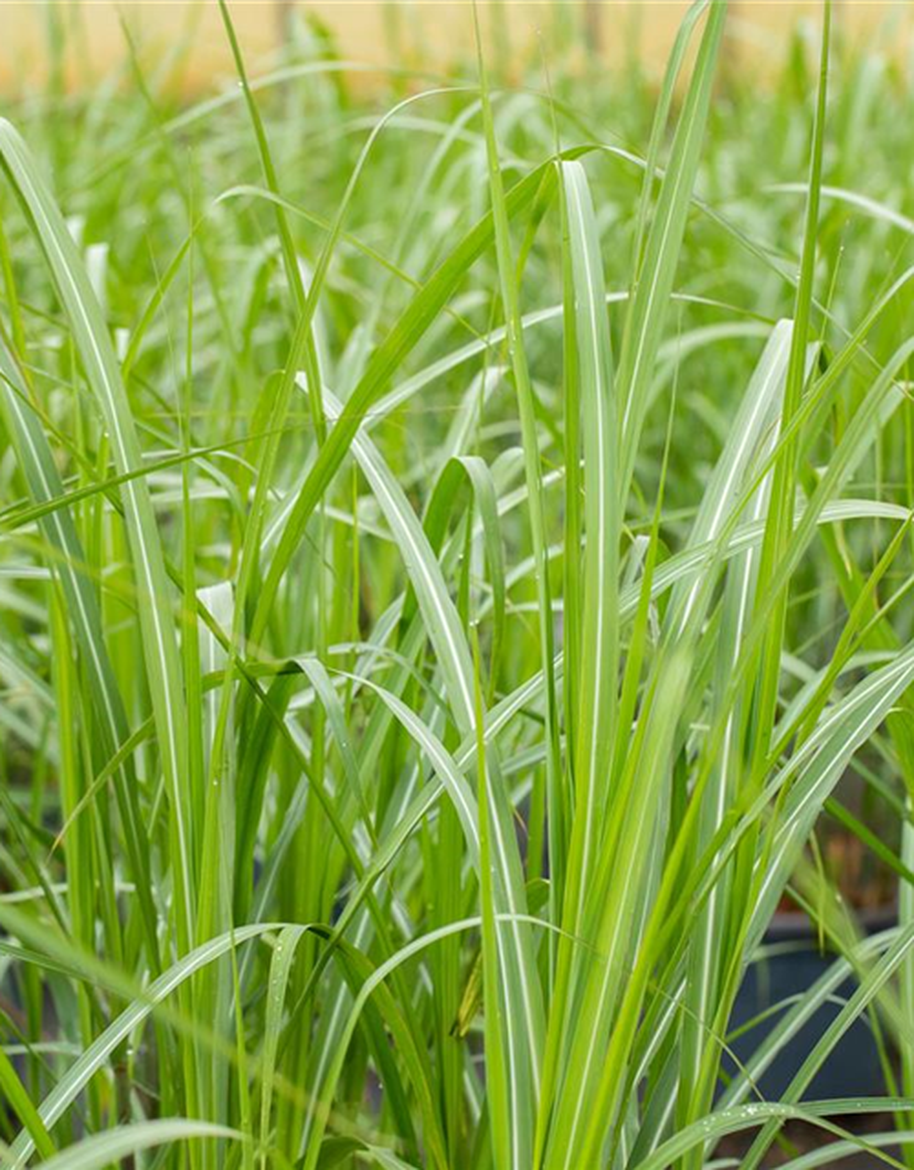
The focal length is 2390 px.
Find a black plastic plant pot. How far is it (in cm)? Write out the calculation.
Location: (788, 984)
Endpoints: (781, 914), (825, 1097)
Apparent size = √((825 - 781)² + (1097 - 914)²) = 188 px
Real size ≈ 13.0 cm
Distance from the camera = focal length · real size / apparent size = 2390 · 13.0 / 188 = 165.3 cm
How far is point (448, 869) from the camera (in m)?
1.089
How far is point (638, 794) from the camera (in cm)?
93.1
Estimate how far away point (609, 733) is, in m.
0.963
